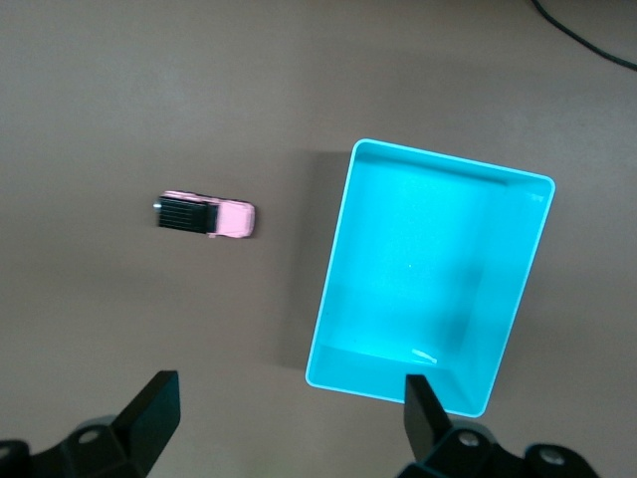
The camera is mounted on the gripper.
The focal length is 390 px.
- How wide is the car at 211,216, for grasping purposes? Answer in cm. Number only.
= 5.5
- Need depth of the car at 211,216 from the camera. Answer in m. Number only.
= 0.554
